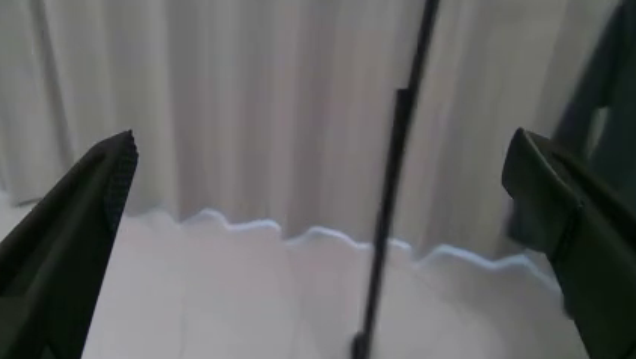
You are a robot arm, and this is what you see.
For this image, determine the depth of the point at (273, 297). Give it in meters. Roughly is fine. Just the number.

1.4

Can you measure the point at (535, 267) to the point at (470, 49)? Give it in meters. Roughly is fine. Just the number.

0.7

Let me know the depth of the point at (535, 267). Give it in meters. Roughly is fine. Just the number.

1.6

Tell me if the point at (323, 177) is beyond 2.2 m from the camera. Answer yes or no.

No

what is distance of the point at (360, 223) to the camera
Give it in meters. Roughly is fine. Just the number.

1.6

